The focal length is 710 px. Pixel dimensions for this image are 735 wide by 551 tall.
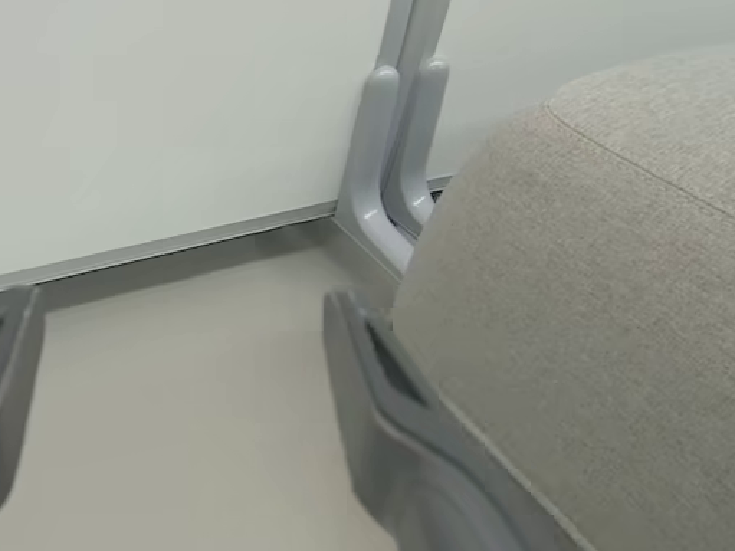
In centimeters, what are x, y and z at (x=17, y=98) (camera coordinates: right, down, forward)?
(-27.0, -14.2, 51.0)

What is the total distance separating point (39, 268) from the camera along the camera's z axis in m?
0.618

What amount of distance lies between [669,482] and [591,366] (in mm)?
72

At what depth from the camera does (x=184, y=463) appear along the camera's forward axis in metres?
0.589

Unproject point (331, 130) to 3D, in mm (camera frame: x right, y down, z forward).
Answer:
(-37, -151, 754)

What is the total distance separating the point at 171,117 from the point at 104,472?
319 mm

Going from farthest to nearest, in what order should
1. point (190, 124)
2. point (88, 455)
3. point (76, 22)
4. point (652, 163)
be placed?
point (190, 124) > point (88, 455) > point (76, 22) > point (652, 163)

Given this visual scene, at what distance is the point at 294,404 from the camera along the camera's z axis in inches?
26.59

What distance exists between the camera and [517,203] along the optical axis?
49.2 centimetres

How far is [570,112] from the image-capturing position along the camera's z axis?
49.9 cm

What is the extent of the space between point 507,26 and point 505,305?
1.448ft

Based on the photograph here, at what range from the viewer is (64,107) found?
0.540m

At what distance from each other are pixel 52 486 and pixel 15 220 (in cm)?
23.4

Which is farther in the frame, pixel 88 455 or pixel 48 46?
pixel 88 455

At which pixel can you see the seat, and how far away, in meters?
(682,396), 0.423 meters

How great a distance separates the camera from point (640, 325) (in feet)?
1.428

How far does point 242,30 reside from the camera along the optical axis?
611 mm

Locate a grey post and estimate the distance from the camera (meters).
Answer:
[413,65], 0.774 meters

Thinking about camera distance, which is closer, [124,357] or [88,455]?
[88,455]
